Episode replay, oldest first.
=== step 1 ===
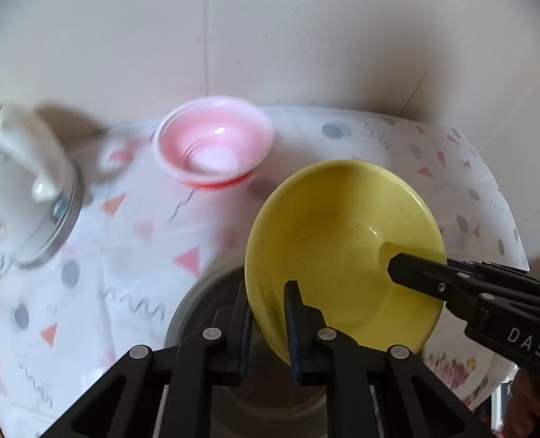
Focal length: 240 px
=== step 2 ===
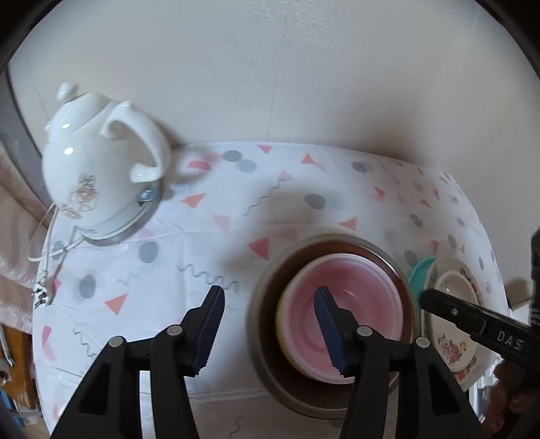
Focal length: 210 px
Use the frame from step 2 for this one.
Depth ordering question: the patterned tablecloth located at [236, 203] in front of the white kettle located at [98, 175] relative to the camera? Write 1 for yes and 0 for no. 0
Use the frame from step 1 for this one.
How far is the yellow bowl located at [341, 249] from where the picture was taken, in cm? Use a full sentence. The yellow bowl located at [341, 249] sits 14.8 cm from the camera.
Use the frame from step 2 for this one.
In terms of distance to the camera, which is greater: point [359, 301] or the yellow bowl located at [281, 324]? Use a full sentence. Seen from the camera, of point [359, 301] and the yellow bowl located at [281, 324] the further one is point [359, 301].
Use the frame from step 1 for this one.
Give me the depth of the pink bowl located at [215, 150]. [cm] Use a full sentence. The distance between the lens and the pink bowl located at [215, 150] is 27.1 cm.
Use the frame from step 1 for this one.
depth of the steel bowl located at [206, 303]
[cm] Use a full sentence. The distance from the camera to the steel bowl located at [206, 303] is 14.8 cm.
